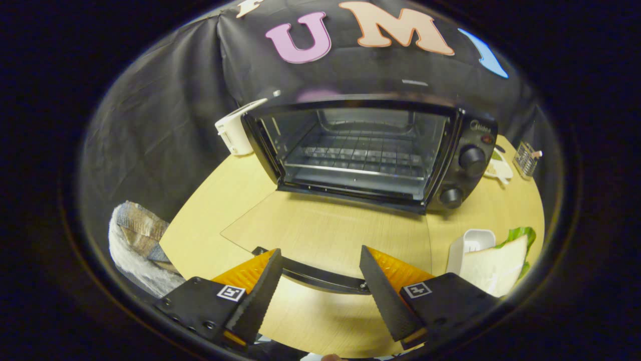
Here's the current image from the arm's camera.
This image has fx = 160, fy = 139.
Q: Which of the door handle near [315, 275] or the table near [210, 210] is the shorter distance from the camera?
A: the door handle
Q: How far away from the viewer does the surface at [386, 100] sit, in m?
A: 0.137 m
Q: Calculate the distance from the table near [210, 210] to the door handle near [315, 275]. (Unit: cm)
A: 34.4 cm
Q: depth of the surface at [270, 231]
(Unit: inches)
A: 11.0 in
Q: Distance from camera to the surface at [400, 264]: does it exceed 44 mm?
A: yes
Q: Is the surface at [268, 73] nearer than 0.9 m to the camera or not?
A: yes
